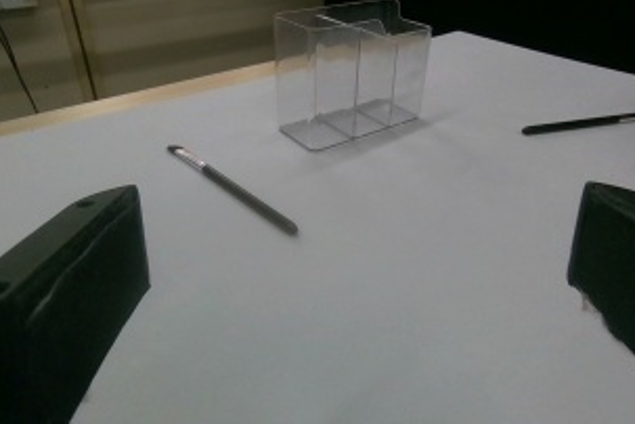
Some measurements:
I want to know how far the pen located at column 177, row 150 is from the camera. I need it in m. 0.368 m.
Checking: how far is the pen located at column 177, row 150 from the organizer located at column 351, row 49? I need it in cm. 16.0 cm.
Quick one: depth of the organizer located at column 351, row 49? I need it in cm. 34.5 cm.
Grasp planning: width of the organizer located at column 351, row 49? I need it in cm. 13.1 cm.
